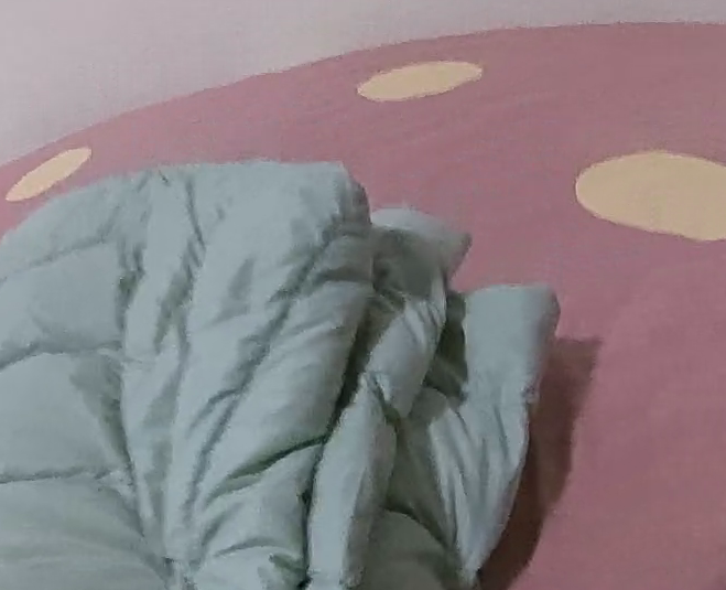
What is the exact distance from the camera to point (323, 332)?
18.4 cm

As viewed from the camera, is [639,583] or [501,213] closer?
[639,583]

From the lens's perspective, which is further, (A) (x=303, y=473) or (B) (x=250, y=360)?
(B) (x=250, y=360)

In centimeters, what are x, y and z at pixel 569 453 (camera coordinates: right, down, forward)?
(6.9, 5.3, 21.9)

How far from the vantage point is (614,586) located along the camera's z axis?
173 millimetres

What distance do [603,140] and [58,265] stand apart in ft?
1.08

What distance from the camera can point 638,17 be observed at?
0.68 metres

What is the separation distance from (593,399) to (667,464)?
0.132ft

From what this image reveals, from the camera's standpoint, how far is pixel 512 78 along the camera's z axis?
55.0 centimetres

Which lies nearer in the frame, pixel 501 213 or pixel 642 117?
pixel 501 213

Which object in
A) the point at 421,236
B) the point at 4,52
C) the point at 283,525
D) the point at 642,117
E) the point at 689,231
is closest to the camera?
the point at 283,525

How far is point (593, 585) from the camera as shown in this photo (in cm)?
17.6

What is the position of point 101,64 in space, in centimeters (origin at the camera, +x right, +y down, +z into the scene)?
(-32.7, -29.7, 77.8)

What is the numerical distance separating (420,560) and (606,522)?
7.4 centimetres

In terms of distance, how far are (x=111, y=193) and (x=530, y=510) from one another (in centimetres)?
20.1

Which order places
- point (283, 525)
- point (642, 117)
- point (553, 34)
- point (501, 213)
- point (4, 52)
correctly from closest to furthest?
point (283, 525) → point (501, 213) → point (642, 117) → point (553, 34) → point (4, 52)

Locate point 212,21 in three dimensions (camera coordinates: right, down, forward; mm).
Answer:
(-182, -322, 743)

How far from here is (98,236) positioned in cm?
24.8

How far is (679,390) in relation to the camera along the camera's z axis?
23.0 cm

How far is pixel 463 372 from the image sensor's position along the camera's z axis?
209 mm

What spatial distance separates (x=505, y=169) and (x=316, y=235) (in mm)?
236

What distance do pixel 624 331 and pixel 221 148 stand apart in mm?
401

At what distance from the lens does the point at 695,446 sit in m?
0.21
